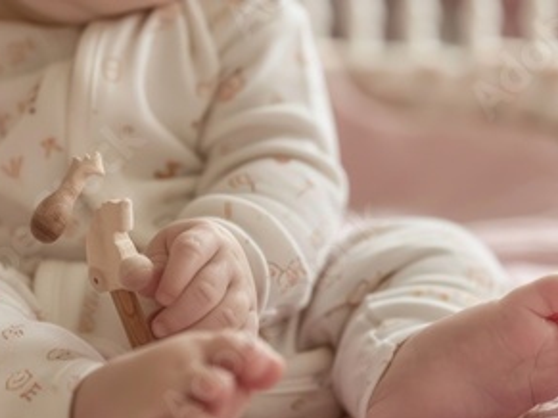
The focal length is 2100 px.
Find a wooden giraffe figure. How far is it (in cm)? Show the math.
Location: (98, 242)
Edge pixels: (66, 173), (150, 342)
Size in the image = sqrt((150 - 66)**2 + (342 - 173)**2) = 189 px
Physical size ~ 8.5 cm
Distance from the camera = focal length * physical size / size in the image = 2100 * 8.5 / 189 = 94.4 cm
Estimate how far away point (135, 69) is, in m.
1.129
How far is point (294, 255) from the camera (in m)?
1.074
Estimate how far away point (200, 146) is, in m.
1.145
